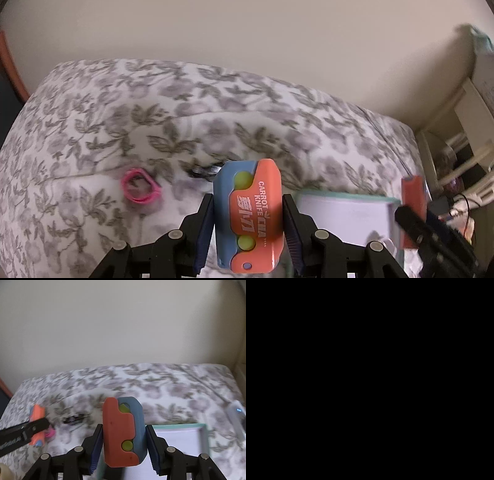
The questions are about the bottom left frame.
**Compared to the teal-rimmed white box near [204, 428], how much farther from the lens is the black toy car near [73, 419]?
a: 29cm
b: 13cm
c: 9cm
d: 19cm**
c

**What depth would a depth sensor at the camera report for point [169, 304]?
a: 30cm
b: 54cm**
a

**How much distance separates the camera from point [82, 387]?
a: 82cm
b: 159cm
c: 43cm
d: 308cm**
c

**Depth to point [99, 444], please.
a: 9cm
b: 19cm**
a

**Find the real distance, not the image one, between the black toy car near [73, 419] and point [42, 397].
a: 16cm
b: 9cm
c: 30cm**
c

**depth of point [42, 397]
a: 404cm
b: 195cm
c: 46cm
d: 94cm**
c

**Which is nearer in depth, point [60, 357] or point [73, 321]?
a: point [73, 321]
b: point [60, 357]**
a

